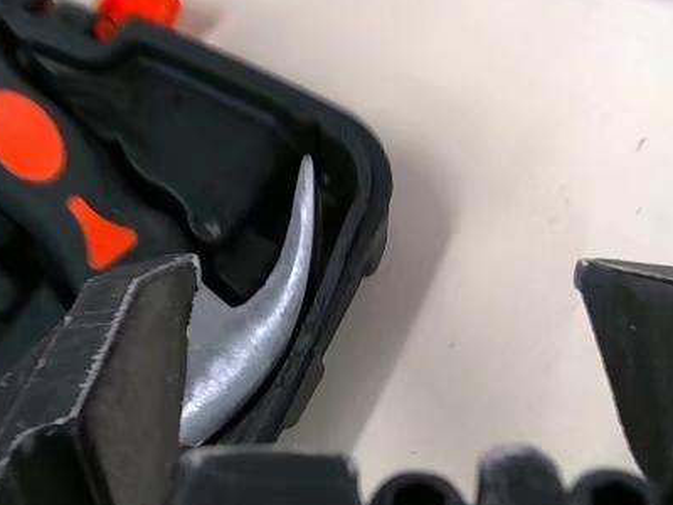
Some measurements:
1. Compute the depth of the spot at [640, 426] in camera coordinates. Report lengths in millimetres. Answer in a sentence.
The distance between the lens and the spot at [640, 426] is 87 millimetres.
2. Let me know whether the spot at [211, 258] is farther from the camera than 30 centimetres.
Nope
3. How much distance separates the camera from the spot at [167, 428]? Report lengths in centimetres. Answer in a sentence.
The spot at [167, 428] lies at roughly 8.2 centimetres from the camera.
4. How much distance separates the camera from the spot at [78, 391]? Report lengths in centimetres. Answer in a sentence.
Along the camera's viewing axis, the spot at [78, 391] is 6.2 centimetres out.
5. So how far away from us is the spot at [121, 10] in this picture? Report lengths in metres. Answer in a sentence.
The distance from the camera to the spot at [121, 10] is 0.224 metres.
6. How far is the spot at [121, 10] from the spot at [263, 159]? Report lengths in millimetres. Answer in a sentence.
The 3D distance between the spot at [121, 10] and the spot at [263, 159] comes to 88 millimetres.
